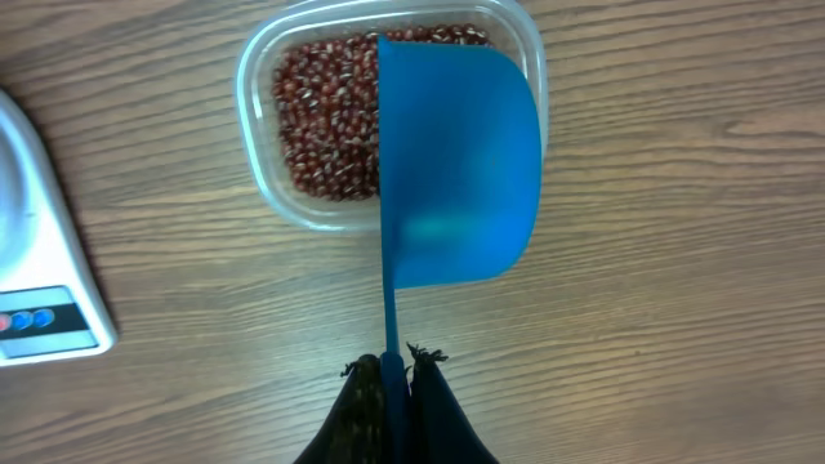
(1) Distance of the white scale seen at [56, 322] from the gripper fingertips in centimetres?
Solution: 32.0
